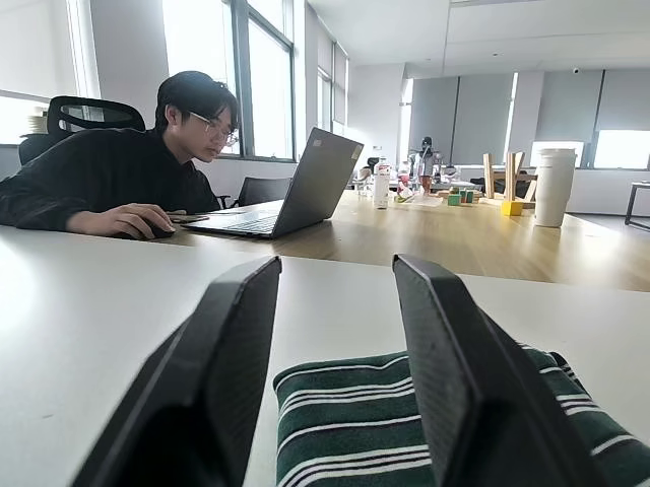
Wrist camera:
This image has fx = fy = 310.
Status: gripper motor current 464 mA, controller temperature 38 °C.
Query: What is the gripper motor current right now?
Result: 464 mA
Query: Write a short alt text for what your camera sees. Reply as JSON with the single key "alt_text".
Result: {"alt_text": "A gripper above a green striped cloth on a white table, with a person in black using a laptop in a bright office."}
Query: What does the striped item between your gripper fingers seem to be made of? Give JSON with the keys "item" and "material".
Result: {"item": "striped item", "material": "fabric"}
Query: Estimate how far from the lens the point @ x=406, y=422 is. (Unit: inches) A rough figure will do.
Result: 6
Query: Not the pixel distance, the real one: how far is point x=308, y=351 from the point @ x=406, y=422 (inches)? A rough figure will do.
Result: 4
Query: Tell me the distance from the camera to point x=85, y=229. (Unit: inches) A rough figure will do.
Result: 24
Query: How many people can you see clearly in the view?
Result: One person
